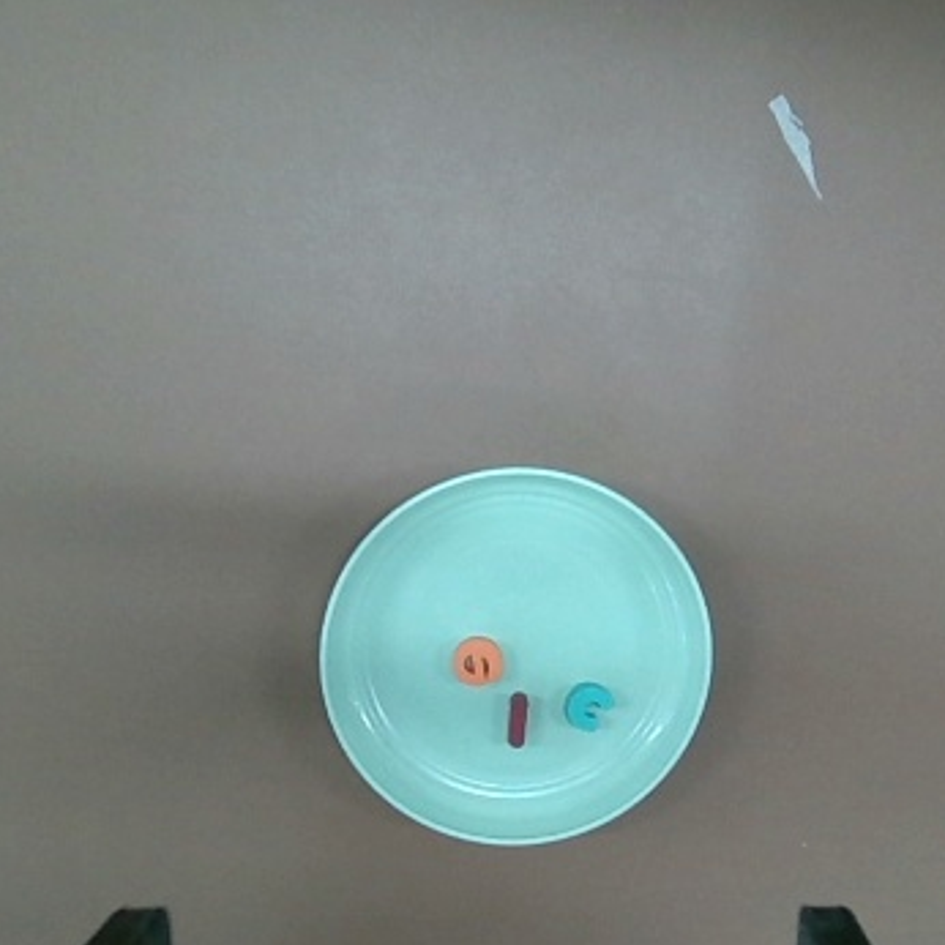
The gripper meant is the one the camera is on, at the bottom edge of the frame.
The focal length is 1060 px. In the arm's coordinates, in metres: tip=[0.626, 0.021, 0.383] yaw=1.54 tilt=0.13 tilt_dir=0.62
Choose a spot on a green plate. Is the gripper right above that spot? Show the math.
Green plate: at (492, 547)
Where the gripper would land: (473, 509)
Offset right in the picture ≈ 0.010 m
Offset up in the picture ≈ -0.021 m
Picture right, in the arm's axes = (cos(yaw), sin(yaw)) = (cos(1.54), sin(1.54)) = (0.031, 1.000)
Picture up, in the arm's axes = (-sin(yaw), cos(yaw)) = (-1.000, 0.031)
Move = offset right * picture right + offset up * picture up = 0.010 * (0.031, 1.000) + (-0.021) * (-1.000, 0.031) = (0.021, 0.009) m
New position = tip + move = (0.626, 0.021) + (0.021, 0.009) = (0.647, 0.030) m
Length of the move = sqrt(0.021^2 + 0.009^2) = 0.023 m
Lined up (within 0.02 m)? 0.023 >= 0.02, so no
